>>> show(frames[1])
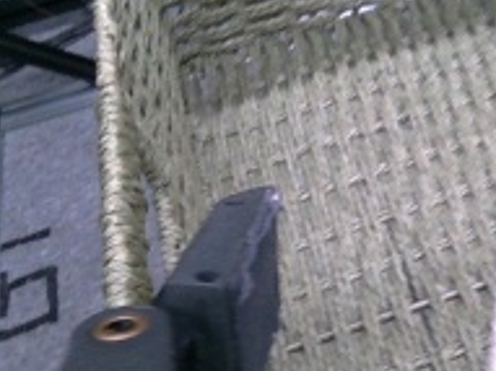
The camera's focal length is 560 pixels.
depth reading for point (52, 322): 1.049 meters.
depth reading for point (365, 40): 0.325 meters.
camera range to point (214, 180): 0.295 meters.
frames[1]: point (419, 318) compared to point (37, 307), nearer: Point (419, 318).
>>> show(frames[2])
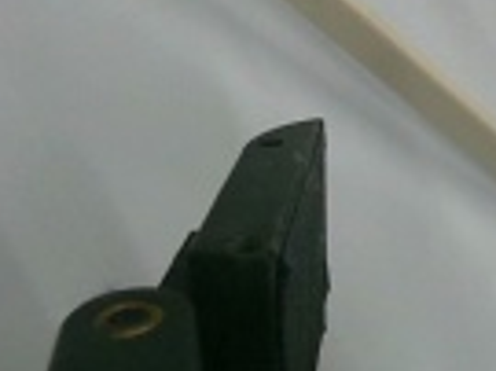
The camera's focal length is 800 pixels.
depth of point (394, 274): 0.173 meters.
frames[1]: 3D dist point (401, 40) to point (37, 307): 0.932 meters.
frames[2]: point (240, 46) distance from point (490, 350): 0.088 meters.
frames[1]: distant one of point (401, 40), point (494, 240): Point (401, 40).
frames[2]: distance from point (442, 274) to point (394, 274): 0.013 meters.
